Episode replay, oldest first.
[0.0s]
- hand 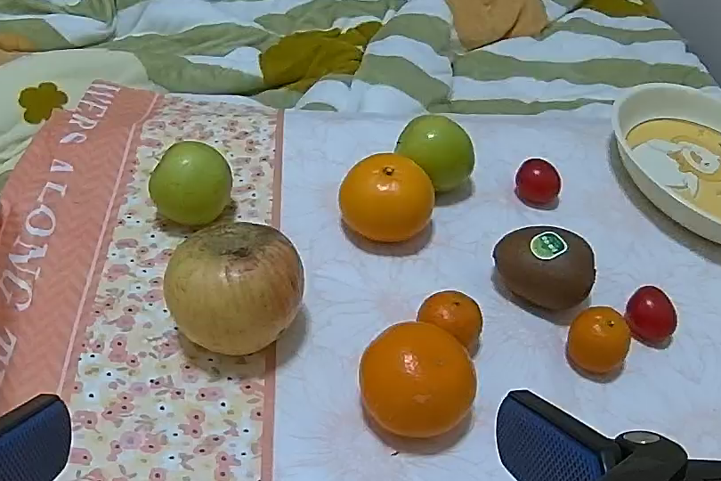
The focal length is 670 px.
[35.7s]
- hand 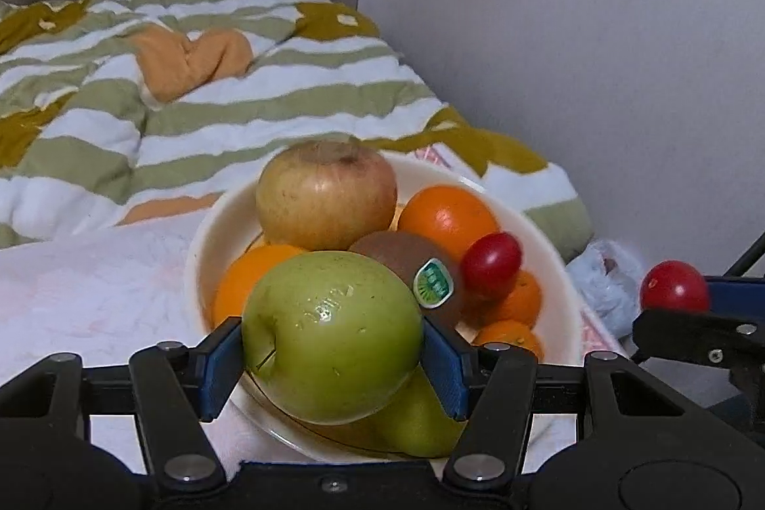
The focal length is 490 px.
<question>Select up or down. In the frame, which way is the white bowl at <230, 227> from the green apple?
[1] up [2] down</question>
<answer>1</answer>
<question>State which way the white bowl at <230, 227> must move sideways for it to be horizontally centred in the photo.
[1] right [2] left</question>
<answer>1</answer>
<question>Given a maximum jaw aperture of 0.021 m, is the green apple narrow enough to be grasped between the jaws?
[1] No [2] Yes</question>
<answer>1</answer>
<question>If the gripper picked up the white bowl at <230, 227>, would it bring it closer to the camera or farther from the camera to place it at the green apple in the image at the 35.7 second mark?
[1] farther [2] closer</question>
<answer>2</answer>
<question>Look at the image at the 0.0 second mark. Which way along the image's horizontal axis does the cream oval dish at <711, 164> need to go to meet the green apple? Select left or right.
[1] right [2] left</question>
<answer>2</answer>
